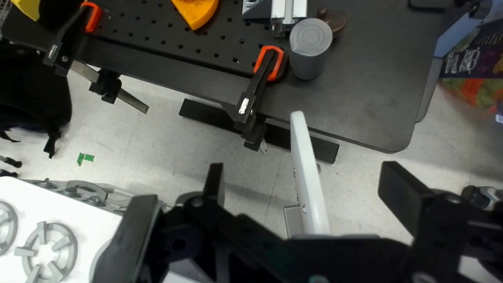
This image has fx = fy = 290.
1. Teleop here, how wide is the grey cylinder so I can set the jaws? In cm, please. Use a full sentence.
Side to side, the width of the grey cylinder is about 4.0 cm.
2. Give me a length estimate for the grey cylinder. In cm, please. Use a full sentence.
In real life, the grey cylinder is about 6.9 cm long.
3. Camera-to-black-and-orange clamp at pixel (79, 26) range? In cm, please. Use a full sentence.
The black-and-orange clamp at pixel (79, 26) sits 39.5 cm from the camera.
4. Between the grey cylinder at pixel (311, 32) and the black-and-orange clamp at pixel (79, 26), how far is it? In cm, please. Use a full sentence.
A string stretched from the black-and-orange clamp at pixel (79, 26) to the grey cylinder at pixel (311, 32) would measure 31.6 cm.
